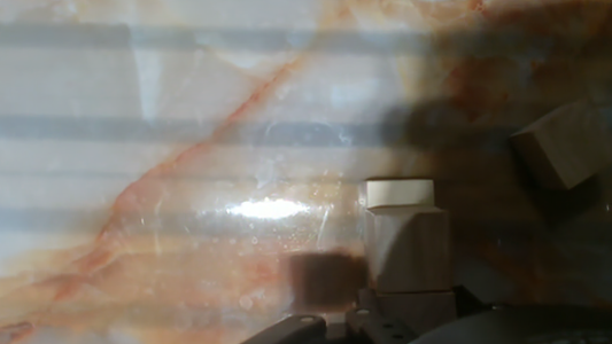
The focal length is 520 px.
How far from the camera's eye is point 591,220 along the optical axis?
0.816 feet

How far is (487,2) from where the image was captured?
0.25 m

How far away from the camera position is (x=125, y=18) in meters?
0.26

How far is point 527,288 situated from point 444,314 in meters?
0.09

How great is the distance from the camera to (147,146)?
25.7cm

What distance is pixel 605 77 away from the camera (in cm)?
24.9

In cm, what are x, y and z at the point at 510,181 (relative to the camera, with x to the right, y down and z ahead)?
(10.0, 0.5, 25.0)

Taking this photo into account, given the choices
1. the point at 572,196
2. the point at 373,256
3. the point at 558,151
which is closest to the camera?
the point at 373,256

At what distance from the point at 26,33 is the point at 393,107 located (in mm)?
182

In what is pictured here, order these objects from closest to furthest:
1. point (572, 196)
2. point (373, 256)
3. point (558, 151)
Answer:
point (373, 256) < point (558, 151) < point (572, 196)

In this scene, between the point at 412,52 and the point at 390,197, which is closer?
the point at 390,197

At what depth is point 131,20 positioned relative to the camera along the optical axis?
0.26 meters

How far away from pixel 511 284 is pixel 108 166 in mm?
205

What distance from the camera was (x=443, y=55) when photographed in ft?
0.83

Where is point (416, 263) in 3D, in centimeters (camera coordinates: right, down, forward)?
(3.9, 3.3, 18.4)

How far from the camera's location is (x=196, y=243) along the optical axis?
256 millimetres

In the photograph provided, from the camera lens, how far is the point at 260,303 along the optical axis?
25.5 centimetres

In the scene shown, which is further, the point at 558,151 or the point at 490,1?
the point at 490,1

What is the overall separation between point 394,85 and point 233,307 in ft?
0.44

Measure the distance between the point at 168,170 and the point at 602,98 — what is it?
214 mm

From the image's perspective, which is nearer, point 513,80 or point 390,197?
point 390,197

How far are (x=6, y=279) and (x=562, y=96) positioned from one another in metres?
0.28

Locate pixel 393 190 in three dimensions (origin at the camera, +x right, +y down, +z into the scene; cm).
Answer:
(3.8, 0.8, 22.3)
